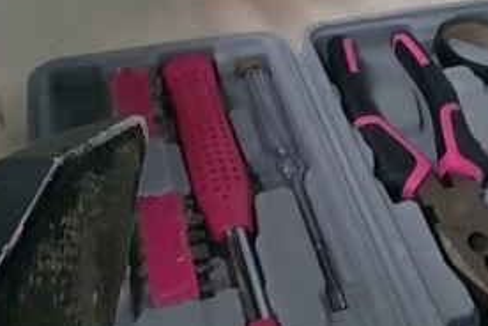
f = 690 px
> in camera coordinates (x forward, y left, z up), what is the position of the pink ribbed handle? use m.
(0.272, 0.040, -0.028)
